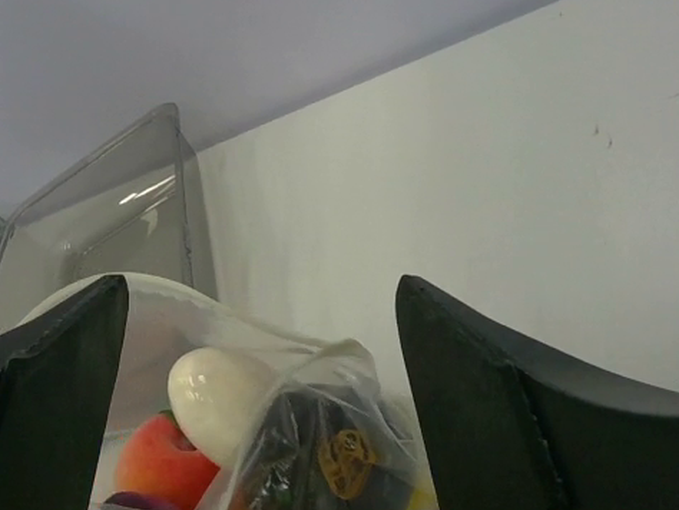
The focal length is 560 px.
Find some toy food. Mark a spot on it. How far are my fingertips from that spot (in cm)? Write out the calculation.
Where the fingertips would meet: pixel (259, 290), depth ≈ 14.9 cm
Toy food: pixel (218, 386), depth ≈ 24.6 cm
Forward = object depth - fingertip depth = 24.6 - 14.9 = 9.7 cm
Right of the fingertips ≈ -1.9 cm
Down from the fingertips ≈ 5.5 cm
Straight-line distance = sqrt(forward^2 + right^2 + down^2) = sqrt(9.7^2 + (-1.9)^2 + 5.5^2) = 11.3 cm
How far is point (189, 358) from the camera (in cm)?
25.6
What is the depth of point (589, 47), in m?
0.51
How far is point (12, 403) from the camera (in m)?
0.08
